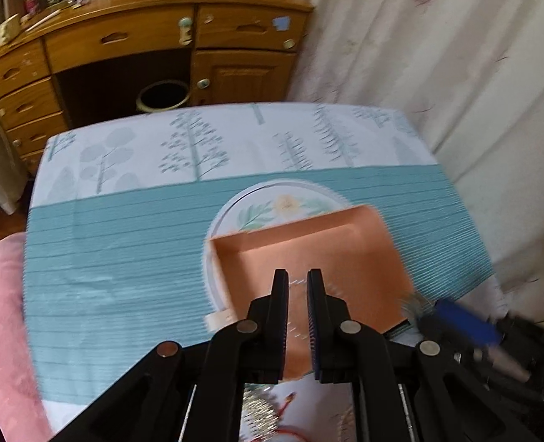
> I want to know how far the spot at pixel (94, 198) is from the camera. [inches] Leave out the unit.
9.8
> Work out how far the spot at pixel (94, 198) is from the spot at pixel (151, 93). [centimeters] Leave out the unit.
89.6
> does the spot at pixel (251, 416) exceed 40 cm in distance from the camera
no
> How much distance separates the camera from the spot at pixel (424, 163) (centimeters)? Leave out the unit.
38.9
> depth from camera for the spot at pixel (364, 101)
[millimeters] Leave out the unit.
527
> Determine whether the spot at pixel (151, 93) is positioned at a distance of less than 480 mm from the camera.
no
